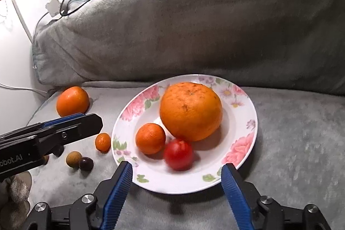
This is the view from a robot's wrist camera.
how wide would u say the red tomato at pixel (178, 154) is
Approximately 3.4 centimeters.

how wide would u say the mandarin at pixel (150, 138) is
Approximately 3.6 centimeters.

How far does the camera sit from the floral plate at pixel (241, 101)?
It's roughly 20.1 centimeters from the lens.

In three-dimensional space, how far apart are the kumquat at pixel (102, 142) and the red tomato at pixel (178, 154)?
Looks like 12.1 centimeters.

